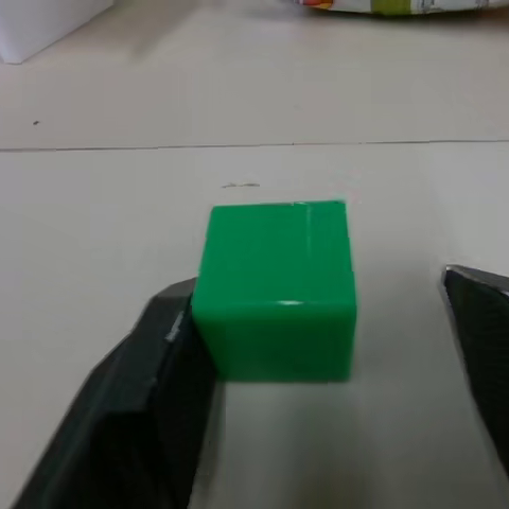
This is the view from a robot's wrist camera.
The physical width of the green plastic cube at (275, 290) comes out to 2.9 cm.
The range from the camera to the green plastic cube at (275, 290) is 7.4 cm.
